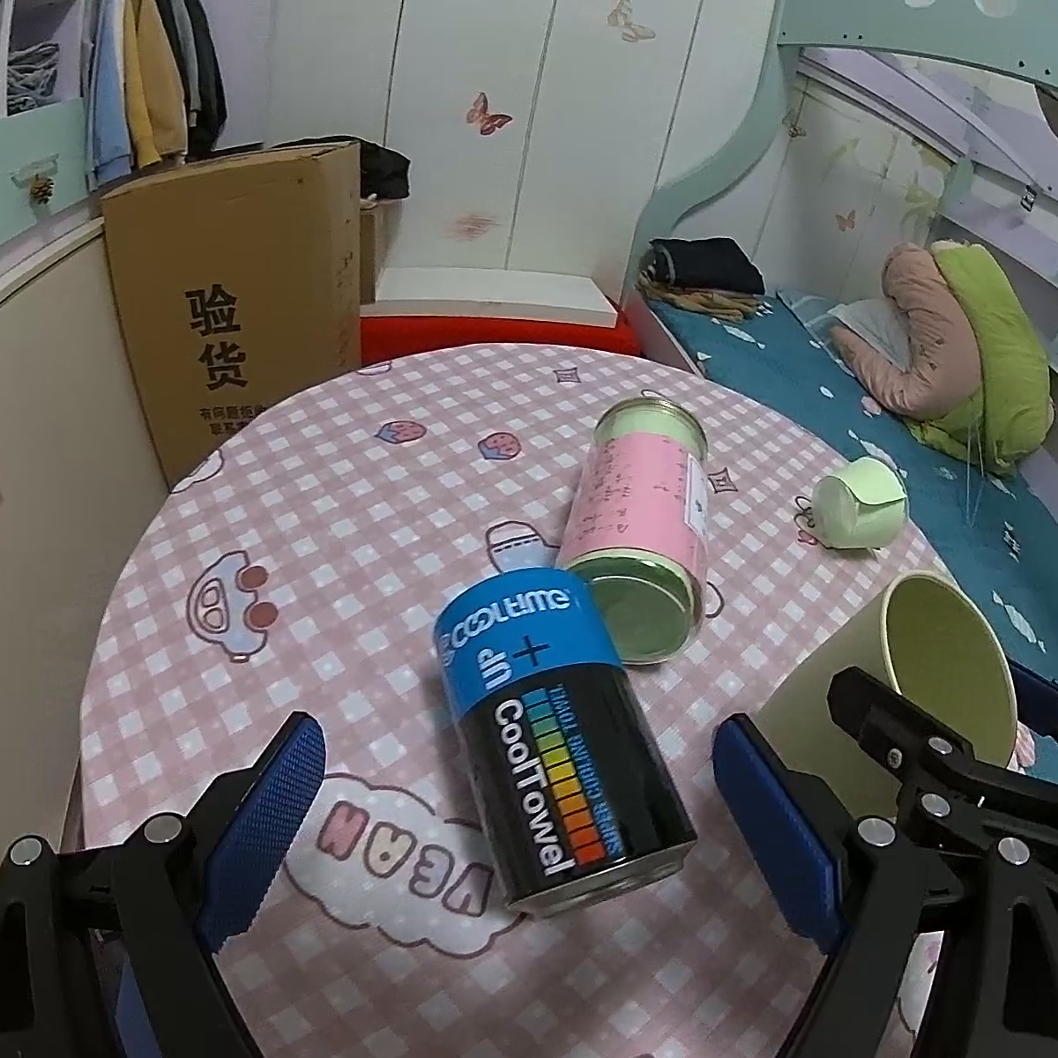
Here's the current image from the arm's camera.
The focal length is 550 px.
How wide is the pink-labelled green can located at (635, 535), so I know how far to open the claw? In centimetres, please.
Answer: 6.3 cm
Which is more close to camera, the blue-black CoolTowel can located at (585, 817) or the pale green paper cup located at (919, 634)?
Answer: the blue-black CoolTowel can
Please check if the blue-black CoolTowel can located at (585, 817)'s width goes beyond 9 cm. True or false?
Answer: false
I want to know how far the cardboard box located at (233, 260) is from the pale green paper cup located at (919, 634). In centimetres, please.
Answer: 104.0 cm
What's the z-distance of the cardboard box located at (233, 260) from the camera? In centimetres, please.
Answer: 74.4 cm
